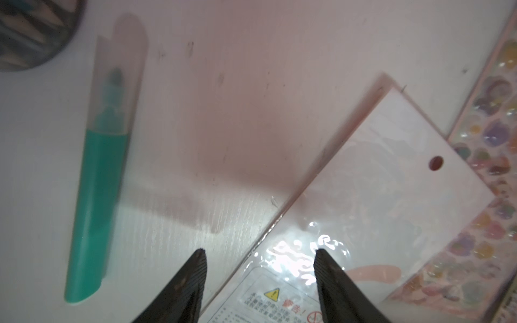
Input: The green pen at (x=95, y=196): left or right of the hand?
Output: Left
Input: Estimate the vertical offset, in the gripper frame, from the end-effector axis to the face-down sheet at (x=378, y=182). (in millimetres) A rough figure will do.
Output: 29mm up
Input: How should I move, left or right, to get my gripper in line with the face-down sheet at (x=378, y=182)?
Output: Right
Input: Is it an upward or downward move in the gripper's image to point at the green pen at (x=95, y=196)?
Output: Up
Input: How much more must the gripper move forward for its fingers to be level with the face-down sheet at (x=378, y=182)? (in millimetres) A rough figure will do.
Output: Roughly 27mm
